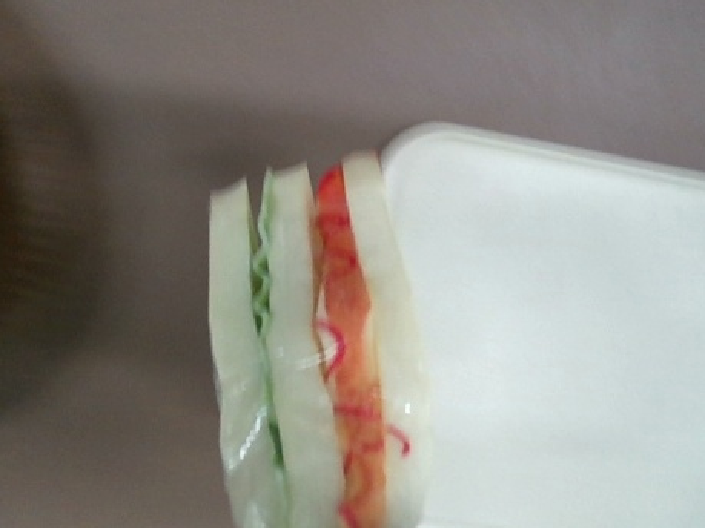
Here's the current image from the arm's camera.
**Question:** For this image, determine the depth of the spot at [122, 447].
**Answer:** Maybe 37.6cm.

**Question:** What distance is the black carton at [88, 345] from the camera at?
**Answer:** I'd need a view that shows the black carton, and this one doesn't.

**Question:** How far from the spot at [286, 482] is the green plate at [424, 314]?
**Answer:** I can't tell, because I don't see any green plate.

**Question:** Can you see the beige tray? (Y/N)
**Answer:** Y

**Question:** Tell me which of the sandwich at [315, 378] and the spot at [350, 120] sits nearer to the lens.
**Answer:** It's the sandwich at [315, 378].

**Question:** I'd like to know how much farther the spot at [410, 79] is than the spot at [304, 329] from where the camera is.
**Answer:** My estimate is 17.9cm.

